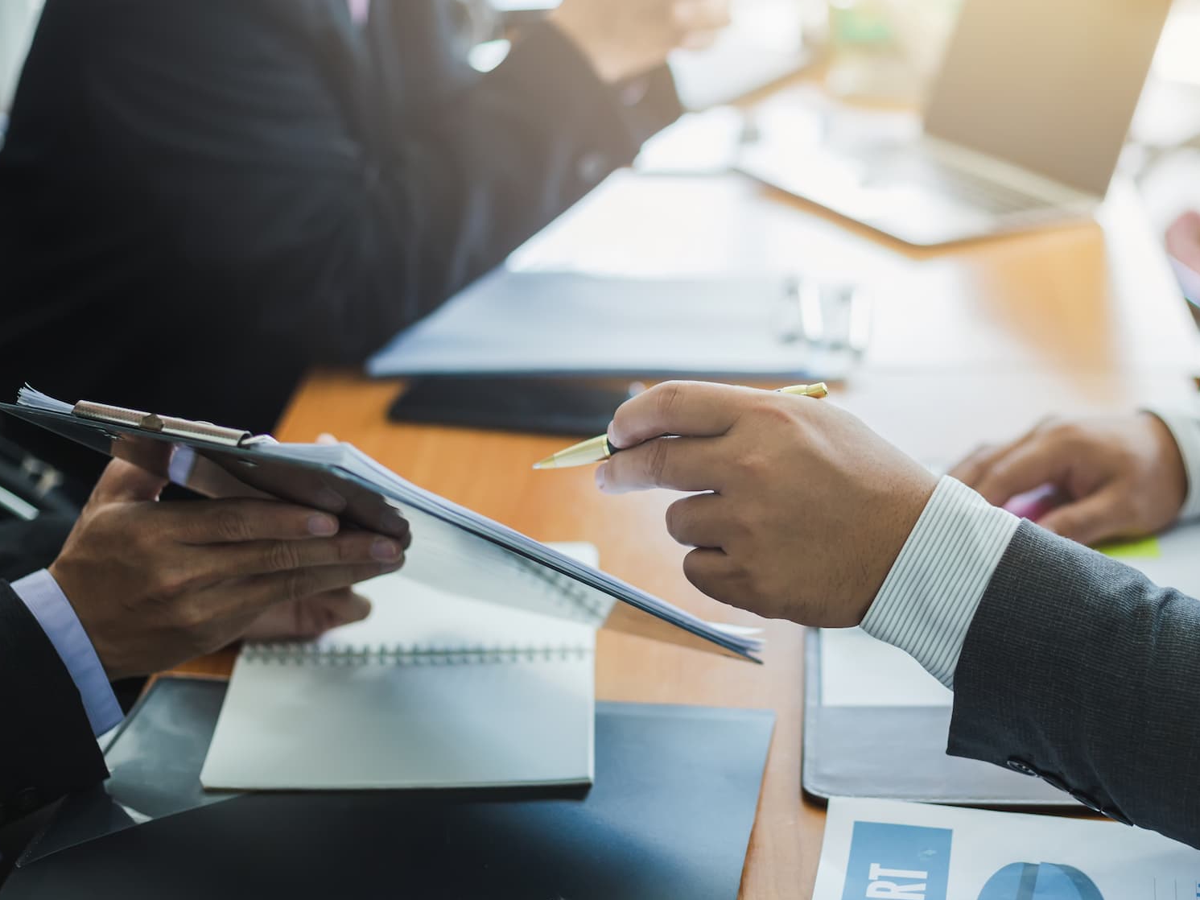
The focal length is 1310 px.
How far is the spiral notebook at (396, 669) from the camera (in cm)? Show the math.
Endpoints: (222, 704), (595, 701)
Actual span ≈ 24.8 cm
Apparent span = √((595 − 222)² + (704 − 701)²) = 373 px
Distance from the camera = focal length × actual span / apparent span = 1310 × 24.8 / 373 = 87.1 cm
